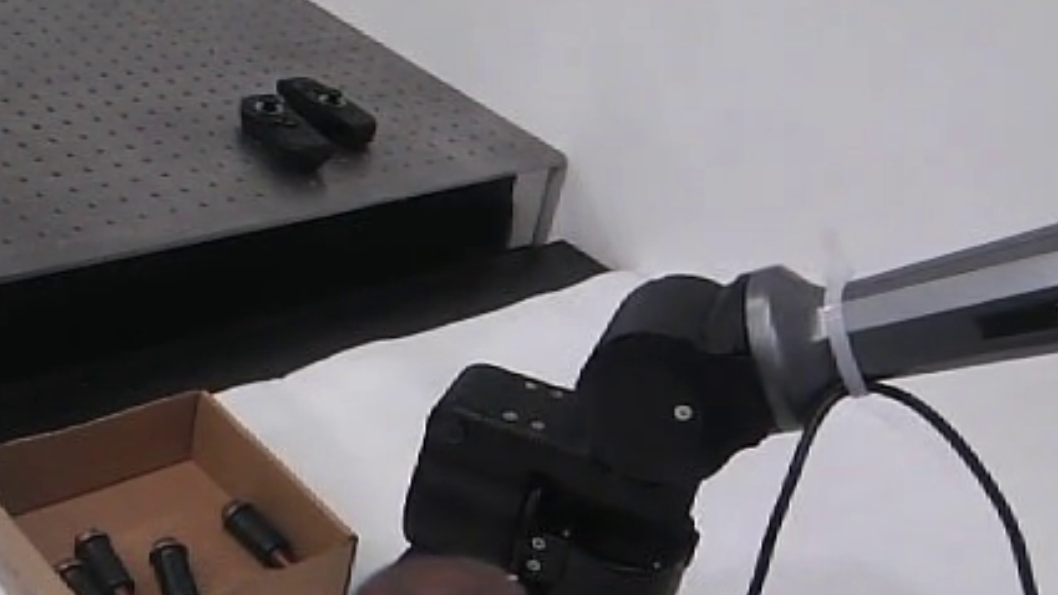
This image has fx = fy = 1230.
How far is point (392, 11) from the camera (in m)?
1.171
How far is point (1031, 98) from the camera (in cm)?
77.3
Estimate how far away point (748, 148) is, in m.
0.935
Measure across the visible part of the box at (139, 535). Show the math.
Physical size: about 15.8 cm
Endpoints: (10, 594), (286, 469)
Size in the image = sqrt((286 - 10)^2 + (594 - 469)^2) = 303 px
